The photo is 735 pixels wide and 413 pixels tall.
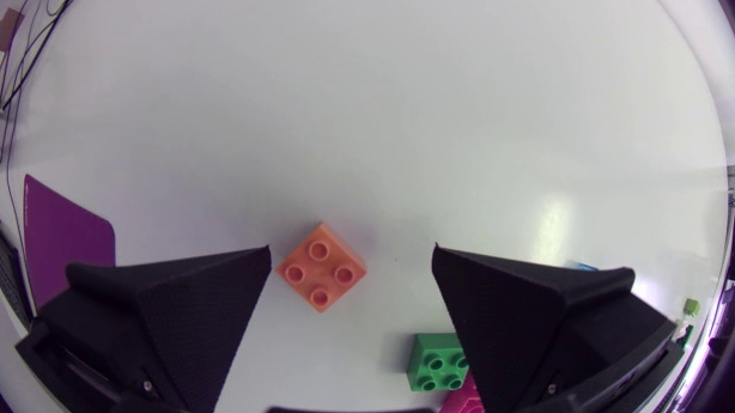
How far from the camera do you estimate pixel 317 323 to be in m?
0.143

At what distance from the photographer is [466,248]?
0.145m

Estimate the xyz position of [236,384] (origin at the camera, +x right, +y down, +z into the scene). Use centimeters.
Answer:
(-8.7, 12.7, 14.4)

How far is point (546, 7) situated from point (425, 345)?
0.260 meters

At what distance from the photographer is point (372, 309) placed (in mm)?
144

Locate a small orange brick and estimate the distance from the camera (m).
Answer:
[321, 268], 0.122 m

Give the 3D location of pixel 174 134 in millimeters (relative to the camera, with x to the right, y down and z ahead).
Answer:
(-120, -42, 134)

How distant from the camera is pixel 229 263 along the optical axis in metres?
0.080

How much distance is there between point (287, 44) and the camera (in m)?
0.134

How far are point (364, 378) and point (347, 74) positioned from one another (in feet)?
0.595

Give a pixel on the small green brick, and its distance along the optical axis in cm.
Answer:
[437,363], 12.8 cm

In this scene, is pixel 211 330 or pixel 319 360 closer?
pixel 211 330

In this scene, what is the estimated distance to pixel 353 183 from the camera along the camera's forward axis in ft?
0.460

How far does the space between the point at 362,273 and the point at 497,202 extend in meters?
0.086

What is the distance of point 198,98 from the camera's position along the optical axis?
5.24 inches

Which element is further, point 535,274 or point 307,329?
point 307,329

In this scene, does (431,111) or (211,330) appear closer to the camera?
(211,330)

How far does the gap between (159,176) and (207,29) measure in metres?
0.104

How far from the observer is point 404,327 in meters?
0.146
